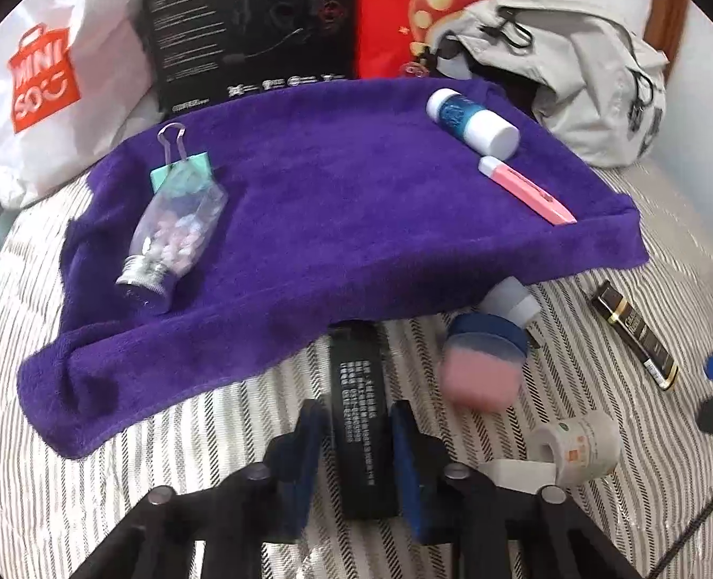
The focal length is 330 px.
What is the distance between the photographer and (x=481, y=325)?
0.411ft

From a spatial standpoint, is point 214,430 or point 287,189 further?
point 287,189

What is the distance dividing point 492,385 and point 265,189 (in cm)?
17.1

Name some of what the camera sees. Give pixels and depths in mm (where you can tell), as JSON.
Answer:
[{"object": "purple towel", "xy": [350, 213], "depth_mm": 183}, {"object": "white Miniso bag", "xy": [52, 80]}, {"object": "black rectangular case", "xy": [358, 383], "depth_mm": 120}, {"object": "pink cutter", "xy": [525, 189], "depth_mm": 192}, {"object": "tape roll", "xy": [578, 446], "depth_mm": 87}, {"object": "teal binder clip", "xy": [180, 163], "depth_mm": 155}]

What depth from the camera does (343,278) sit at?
0.116 m

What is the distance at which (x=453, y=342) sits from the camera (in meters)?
0.127

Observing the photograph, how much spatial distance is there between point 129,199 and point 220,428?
0.163 m

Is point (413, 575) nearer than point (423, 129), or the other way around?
point (413, 575)

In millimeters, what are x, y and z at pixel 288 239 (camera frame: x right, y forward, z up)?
(-36, 171, 27)

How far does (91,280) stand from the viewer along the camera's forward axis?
0.124 meters

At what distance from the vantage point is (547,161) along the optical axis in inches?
8.41

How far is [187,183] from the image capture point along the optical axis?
0.155 m

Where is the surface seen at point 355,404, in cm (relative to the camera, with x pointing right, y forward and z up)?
(0.0, 11.5, -4.3)

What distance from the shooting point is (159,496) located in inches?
2.28

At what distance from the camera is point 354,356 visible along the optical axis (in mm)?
127

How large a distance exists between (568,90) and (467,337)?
10.84 inches

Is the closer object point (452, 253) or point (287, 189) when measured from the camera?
point (452, 253)

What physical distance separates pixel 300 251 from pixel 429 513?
135 millimetres
